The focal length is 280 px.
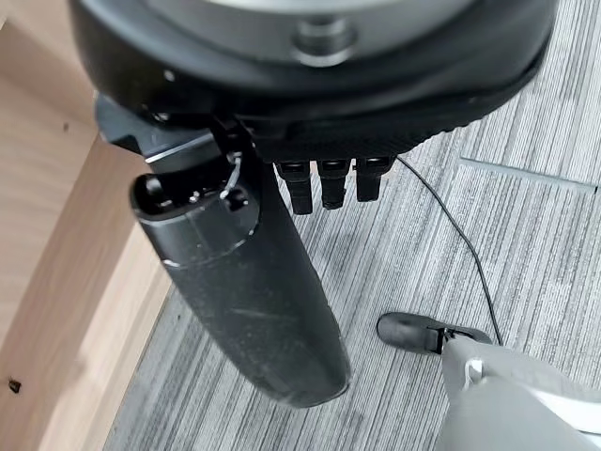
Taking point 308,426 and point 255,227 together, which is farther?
point 308,426

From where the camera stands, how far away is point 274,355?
0.082 metres

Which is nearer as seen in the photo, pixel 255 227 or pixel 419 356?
pixel 255 227

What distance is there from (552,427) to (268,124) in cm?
20.5

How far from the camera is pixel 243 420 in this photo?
592 millimetres

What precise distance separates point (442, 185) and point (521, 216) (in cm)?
15.3

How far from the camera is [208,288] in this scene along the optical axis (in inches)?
2.76

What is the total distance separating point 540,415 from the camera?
158mm

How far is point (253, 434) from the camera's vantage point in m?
0.582

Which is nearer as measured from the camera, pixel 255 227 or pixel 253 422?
pixel 255 227

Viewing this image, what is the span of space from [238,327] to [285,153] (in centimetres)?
4.7

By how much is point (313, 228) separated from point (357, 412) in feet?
1.242

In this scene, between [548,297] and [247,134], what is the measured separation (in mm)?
658

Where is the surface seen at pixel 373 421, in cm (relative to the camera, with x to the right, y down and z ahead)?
(14.2, 35.5, 54.3)

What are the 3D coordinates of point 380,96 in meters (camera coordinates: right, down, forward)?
(0.015, -0.026, 0.052)

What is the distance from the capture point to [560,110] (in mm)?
567

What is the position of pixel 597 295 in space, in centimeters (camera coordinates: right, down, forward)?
(52.9, 10.7, 49.5)

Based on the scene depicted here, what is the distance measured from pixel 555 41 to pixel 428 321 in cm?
65.8

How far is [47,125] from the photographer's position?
1.712 ft

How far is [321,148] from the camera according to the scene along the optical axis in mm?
68

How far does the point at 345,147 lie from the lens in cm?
6.9
